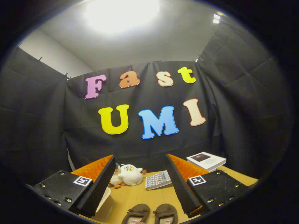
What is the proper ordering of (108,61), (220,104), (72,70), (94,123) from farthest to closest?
1. (108,61)
2. (72,70)
3. (94,123)
4. (220,104)

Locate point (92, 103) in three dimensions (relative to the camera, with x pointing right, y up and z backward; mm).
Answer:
(-618, 118, -993)

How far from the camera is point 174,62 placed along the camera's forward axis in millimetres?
1177

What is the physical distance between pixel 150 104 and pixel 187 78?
59.2 cm

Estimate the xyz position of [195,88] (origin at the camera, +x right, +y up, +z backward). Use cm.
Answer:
(51.7, 30.9, -104.7)

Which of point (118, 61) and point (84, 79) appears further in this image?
point (118, 61)

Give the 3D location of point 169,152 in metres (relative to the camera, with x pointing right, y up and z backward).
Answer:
(0.194, -0.434, -0.871)

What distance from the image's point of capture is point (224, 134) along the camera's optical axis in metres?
0.739

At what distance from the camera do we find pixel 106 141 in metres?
0.890

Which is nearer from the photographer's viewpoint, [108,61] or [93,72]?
[93,72]

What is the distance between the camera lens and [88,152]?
0.838 metres

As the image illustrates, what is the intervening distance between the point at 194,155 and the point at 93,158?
36.77 inches

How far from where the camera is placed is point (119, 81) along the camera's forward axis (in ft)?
3.555

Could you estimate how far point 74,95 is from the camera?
0.981m

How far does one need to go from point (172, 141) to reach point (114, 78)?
3.311ft

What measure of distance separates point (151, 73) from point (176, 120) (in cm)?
66.5

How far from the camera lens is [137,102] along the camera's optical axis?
3.323 ft

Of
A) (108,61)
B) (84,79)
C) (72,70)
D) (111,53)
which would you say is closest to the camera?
(84,79)

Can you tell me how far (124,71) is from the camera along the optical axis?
112.5cm

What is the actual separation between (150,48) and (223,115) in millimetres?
2324

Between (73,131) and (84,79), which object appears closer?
(73,131)

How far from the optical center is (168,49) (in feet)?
6.986

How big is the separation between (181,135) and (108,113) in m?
0.748
